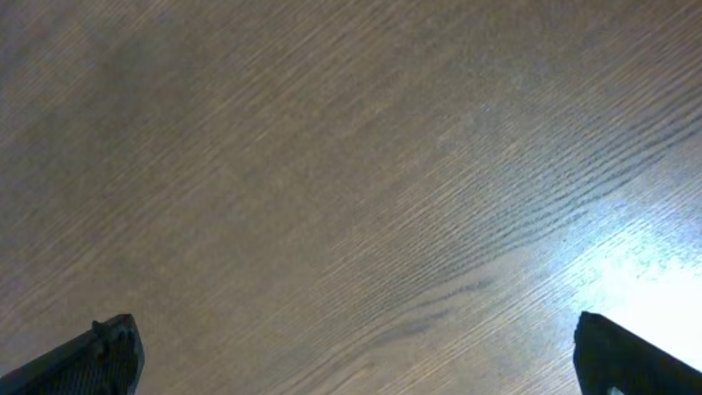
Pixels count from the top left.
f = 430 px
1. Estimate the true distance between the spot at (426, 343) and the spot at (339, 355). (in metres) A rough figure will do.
0.06 m
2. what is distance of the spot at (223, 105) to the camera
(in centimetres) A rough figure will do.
28 cm
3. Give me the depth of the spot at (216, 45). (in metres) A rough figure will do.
0.28 m
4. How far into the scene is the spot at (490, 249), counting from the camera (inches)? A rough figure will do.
11 in
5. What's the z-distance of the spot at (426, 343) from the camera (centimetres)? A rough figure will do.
29 cm
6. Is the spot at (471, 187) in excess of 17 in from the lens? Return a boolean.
false
